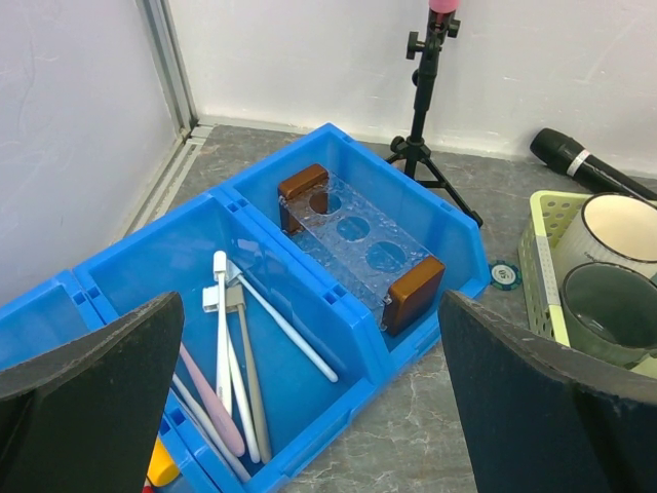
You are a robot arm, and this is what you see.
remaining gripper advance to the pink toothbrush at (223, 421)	4.9 centimetres
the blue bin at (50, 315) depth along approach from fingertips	11.8 centimetres
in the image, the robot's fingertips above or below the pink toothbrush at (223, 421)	above
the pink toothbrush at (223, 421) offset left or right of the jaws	left: 7.9 centimetres
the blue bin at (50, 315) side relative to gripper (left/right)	left
